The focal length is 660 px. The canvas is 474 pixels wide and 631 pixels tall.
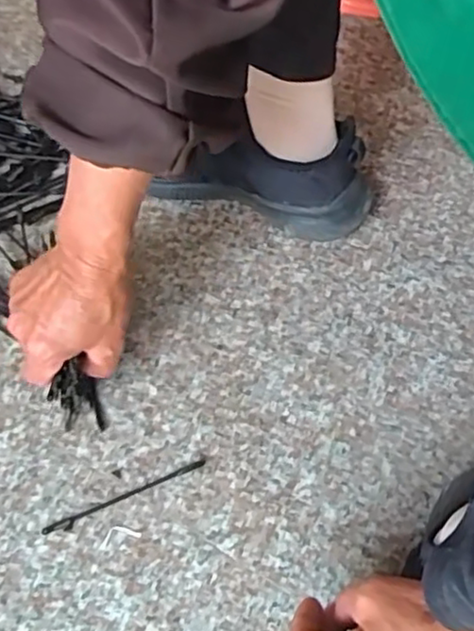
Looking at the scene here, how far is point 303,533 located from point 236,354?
14.9 centimetres

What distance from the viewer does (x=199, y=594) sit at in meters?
0.421

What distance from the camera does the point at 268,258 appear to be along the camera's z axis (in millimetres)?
570

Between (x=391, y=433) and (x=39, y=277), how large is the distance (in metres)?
0.272

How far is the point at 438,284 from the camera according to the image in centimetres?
55.2

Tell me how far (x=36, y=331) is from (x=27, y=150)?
25.4 cm

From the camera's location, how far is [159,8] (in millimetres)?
314

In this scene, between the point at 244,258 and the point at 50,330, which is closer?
the point at 50,330

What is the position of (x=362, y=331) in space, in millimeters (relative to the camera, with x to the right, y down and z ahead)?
(100, 13, 526)

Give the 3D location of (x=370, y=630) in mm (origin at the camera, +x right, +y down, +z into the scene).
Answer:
(64, 153, 306)

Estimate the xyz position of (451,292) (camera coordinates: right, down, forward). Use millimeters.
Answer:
(180, -19, 548)

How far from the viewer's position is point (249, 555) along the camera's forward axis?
0.434 meters

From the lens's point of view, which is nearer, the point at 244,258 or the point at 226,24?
the point at 226,24

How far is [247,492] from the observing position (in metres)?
0.458

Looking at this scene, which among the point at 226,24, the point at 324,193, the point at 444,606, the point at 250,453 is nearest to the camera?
the point at 444,606

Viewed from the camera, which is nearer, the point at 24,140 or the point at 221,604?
the point at 221,604

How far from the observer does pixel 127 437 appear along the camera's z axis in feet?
1.585

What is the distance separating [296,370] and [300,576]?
15.7 cm

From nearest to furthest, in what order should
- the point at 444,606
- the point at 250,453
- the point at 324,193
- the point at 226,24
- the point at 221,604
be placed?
the point at 444,606, the point at 226,24, the point at 221,604, the point at 250,453, the point at 324,193

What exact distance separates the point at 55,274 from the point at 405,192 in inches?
13.09

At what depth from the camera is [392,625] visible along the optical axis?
0.991 feet

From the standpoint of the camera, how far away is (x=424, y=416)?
0.489 meters
